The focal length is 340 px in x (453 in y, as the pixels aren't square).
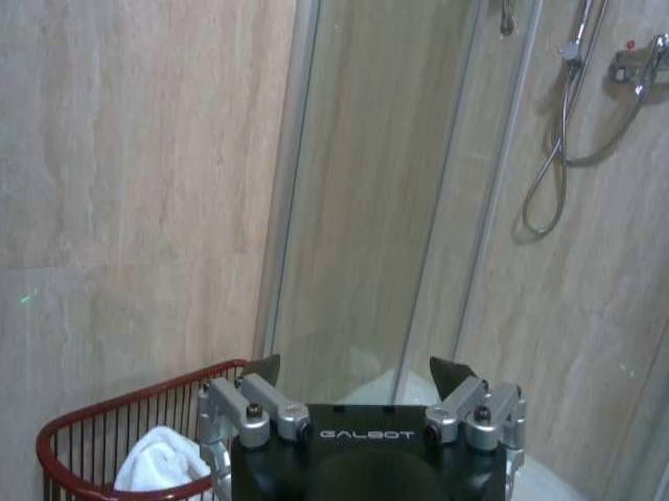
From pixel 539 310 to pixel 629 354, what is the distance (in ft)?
0.805

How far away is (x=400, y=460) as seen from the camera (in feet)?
0.383

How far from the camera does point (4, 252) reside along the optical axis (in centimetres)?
48.0

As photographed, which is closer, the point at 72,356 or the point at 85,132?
the point at 85,132

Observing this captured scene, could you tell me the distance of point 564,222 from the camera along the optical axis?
111.9 centimetres

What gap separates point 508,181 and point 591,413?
0.620 metres

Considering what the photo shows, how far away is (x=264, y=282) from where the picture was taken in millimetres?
828

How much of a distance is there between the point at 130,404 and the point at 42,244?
10.72 inches

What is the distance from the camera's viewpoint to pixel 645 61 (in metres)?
0.975

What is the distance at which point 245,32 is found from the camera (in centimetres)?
66.2

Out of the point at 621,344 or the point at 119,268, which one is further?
the point at 621,344

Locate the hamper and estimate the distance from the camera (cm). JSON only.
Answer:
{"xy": [94, 434], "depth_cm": 61.0}

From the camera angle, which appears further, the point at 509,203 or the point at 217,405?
the point at 509,203

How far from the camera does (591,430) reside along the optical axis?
1.067 meters

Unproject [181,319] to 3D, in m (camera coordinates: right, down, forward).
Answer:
(-0.331, 0.105, 0.702)

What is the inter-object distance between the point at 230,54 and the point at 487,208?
0.981m

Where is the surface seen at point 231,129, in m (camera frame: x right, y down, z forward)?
(-0.222, -0.185, 0.689)

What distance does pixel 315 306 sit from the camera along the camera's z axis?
814mm
